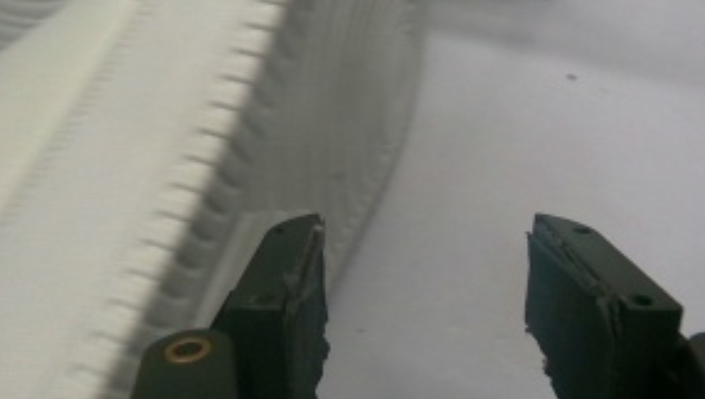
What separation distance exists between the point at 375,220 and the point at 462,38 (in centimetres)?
9.5

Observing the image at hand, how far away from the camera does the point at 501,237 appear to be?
0.576ft

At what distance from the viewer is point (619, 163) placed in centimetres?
18.5

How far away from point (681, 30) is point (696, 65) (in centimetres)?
1.9

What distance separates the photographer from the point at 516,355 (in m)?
0.154

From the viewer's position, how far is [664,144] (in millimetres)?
186

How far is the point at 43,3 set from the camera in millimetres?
208

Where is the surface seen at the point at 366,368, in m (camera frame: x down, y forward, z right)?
(0.051, 0.159, 0.004)

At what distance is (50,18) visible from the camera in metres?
0.211

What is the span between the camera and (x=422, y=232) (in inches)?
7.12

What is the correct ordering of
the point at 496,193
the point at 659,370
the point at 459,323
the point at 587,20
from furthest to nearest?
the point at 587,20 → the point at 496,193 → the point at 459,323 → the point at 659,370

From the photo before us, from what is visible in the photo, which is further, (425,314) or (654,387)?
(425,314)

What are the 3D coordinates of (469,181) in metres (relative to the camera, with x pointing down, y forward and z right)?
(-0.006, 0.189, 0.042)

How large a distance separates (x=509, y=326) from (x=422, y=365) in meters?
0.029

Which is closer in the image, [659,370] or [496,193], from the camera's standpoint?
[659,370]

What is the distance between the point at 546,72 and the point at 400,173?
74mm

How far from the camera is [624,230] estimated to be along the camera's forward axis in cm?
17.1

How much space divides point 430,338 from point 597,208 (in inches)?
2.87

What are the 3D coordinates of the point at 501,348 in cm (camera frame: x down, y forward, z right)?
(4.5, 15.6, 4.5)

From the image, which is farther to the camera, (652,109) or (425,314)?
(652,109)

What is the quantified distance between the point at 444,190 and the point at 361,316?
5.4 centimetres

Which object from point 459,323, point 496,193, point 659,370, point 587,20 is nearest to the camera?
point 659,370

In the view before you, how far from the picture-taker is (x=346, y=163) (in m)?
0.153
